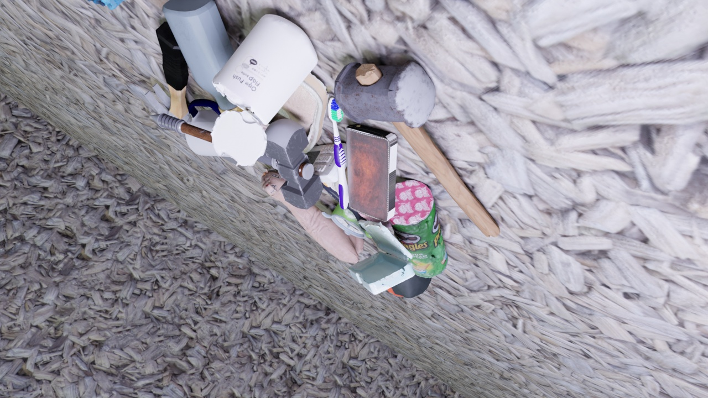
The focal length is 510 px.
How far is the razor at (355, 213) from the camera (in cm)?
88.9
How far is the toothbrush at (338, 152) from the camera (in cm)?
69.3
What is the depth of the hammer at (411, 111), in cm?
59.7
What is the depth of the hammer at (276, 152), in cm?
76.3
